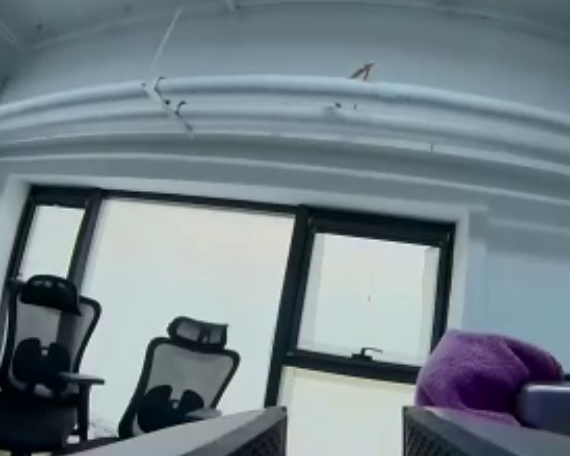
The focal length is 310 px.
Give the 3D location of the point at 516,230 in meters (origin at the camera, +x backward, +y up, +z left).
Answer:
(-1.388, 0.009, -1.213)

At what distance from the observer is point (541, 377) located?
0.127 m

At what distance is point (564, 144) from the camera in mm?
1105

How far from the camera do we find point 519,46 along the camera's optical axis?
1568 millimetres

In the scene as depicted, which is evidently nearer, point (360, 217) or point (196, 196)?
point (360, 217)

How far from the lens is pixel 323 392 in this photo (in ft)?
5.402

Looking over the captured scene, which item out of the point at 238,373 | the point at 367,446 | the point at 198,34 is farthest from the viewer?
the point at 198,34

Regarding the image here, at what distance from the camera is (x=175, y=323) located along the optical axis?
1.731m

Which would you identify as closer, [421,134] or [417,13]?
[421,134]

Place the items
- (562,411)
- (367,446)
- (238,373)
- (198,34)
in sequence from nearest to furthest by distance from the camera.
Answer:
(562,411) → (367,446) → (238,373) → (198,34)

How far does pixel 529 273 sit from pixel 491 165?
629 millimetres

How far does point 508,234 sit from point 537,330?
0.528 metres

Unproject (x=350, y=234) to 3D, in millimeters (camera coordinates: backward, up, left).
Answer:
(-1833, -34, -384)

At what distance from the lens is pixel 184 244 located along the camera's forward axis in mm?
2126

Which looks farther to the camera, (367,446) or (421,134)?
(367,446)

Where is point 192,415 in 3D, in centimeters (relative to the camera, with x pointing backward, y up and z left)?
(-99.4, -64.0, 34.2)

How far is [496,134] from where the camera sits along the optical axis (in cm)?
120.9

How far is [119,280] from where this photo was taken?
2181mm

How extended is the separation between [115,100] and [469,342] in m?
1.837

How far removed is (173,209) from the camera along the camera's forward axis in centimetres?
223.7

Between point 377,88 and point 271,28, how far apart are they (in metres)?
1.216

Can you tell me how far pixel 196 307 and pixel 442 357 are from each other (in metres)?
1.971

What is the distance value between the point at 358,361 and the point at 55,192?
2798 mm
